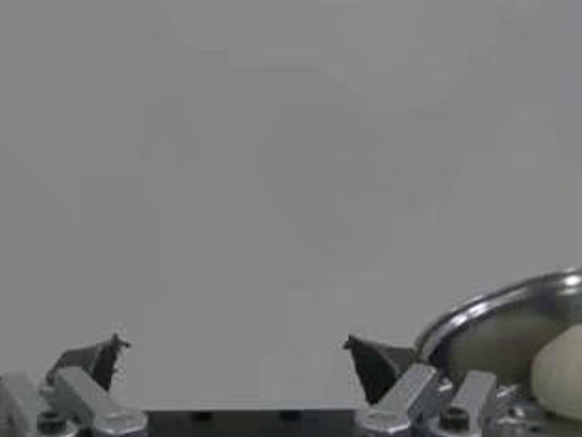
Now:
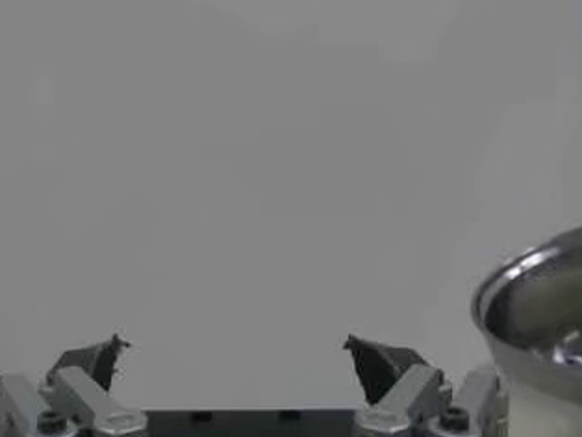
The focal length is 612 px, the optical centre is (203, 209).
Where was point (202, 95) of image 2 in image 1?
[177, 113]
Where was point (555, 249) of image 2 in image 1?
[502, 299]
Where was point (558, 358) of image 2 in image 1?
hidden
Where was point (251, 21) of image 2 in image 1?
[231, 44]
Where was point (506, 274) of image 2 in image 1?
[453, 321]
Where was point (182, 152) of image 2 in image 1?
[152, 168]
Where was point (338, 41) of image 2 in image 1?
[315, 72]
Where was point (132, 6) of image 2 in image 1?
[114, 18]
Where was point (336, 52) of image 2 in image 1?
[313, 83]
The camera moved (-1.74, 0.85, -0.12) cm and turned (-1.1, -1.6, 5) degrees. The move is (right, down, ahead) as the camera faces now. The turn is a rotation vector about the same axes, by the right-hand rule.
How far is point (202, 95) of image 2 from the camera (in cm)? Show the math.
In image 1: (177, 113)
Lens distortion: small
With the camera's turn undone = (177, 113) rotated by (1.1, 1.6, -5) degrees = (185, 103)
Shift in x = 185 - 202 = -17 px
Pixels from centre = 185 - 203 = -18 px
Depth = (focal length * move right - pixels from centre * move ahead) / shift = (612 * (-1.74) - (-18) * (-0.12)) / (-17) = (-1064.88 - 2.16) / (-17) = -1067.04 / (-17) = 62.8 cm
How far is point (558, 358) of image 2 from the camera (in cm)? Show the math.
In image 1: hidden, so can't triangulate
Depth ~ 42.0 cm
